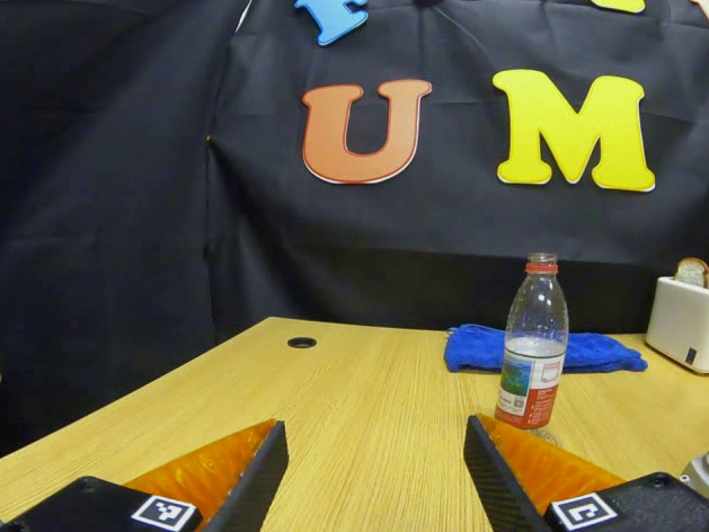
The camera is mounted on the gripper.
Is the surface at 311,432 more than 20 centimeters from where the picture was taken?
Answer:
Yes.
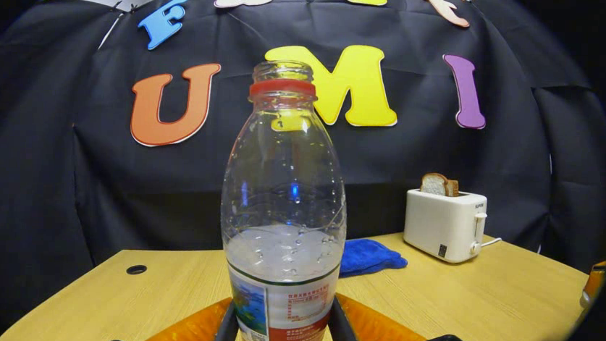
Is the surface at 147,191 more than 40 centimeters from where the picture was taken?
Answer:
Yes.
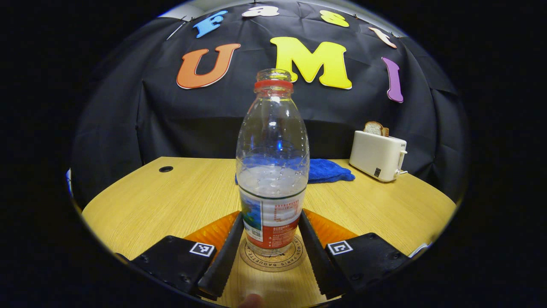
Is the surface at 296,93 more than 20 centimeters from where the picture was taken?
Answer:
Yes.
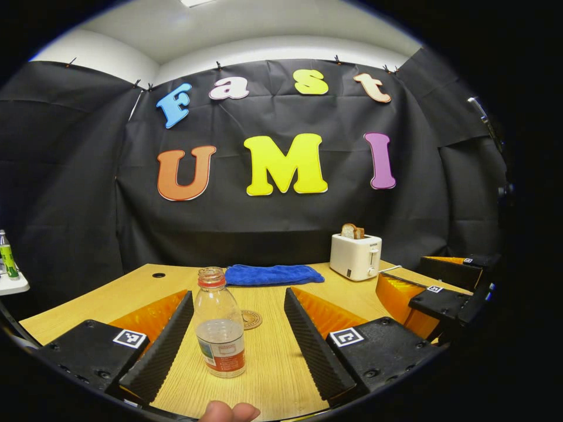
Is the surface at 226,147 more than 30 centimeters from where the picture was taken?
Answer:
Yes.
